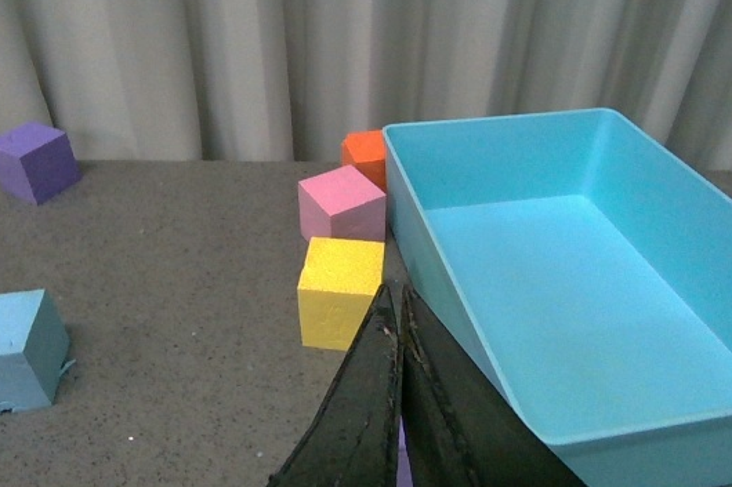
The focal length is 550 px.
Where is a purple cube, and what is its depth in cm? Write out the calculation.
Pixel: (33, 163)
Edge pixels: (18, 128), (50, 196)
Span in pixels = √((50 - 18)² + (196 - 128)²) = 75 px
Actual span ≈ 8.5 cm
Distance from the camera = focal length · actual span / span in pixels = 550 · 8.5 / 75 = 62.3 cm
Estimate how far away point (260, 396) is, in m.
0.389
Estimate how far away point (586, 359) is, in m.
0.413
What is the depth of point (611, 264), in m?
0.500
